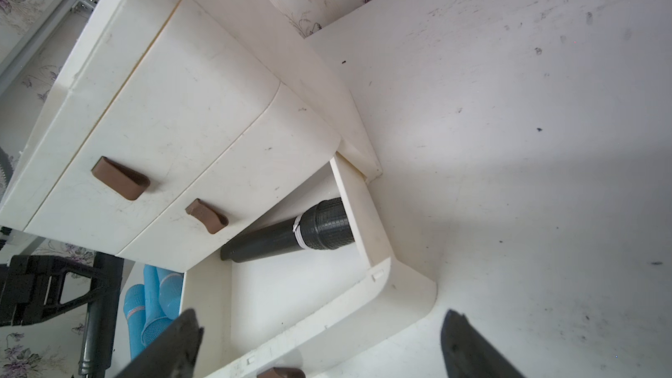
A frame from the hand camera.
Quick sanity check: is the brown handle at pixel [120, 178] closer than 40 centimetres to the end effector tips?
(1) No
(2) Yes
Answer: 2
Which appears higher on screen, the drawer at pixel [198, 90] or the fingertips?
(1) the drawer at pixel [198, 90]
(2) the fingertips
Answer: 1
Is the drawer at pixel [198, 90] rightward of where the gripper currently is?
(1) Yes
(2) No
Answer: 2
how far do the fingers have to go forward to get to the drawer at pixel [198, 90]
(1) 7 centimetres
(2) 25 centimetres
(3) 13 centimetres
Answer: 3
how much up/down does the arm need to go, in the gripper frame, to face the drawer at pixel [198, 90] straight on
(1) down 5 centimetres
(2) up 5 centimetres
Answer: 2
